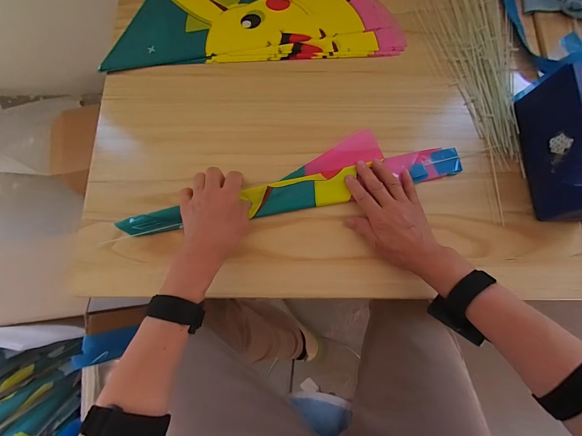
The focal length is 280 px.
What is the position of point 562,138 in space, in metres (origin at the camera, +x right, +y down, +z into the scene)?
(0.373, -0.109, 0.380)

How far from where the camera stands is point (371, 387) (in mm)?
424

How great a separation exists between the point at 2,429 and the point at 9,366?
13.5 cm

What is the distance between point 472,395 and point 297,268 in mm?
301

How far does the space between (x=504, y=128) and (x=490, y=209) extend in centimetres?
13.6

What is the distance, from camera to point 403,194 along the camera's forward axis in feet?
1.334

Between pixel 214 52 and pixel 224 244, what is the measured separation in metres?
0.373

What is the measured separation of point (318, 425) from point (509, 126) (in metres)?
0.562

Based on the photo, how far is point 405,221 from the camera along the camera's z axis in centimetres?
38.4

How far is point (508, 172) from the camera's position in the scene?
1.439ft

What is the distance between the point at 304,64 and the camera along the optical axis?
49.6cm

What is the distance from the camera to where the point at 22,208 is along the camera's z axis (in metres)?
1.060

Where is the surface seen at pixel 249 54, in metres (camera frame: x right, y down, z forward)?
(-0.076, -0.295, 0.500)

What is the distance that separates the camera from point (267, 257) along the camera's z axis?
44.0 centimetres

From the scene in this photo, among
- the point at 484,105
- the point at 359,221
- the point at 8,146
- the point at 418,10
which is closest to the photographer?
the point at 359,221

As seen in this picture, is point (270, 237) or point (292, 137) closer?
point (270, 237)

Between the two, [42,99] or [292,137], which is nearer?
[292,137]

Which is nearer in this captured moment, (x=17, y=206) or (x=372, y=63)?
(x=372, y=63)

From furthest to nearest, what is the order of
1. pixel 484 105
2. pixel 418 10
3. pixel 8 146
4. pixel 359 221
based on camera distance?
pixel 8 146
pixel 418 10
pixel 484 105
pixel 359 221

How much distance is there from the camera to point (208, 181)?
1.263 feet

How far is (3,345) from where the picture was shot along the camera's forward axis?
46.5 centimetres

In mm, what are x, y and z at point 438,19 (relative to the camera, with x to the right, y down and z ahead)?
(269, -364, 506)

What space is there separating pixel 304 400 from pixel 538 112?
0.576m
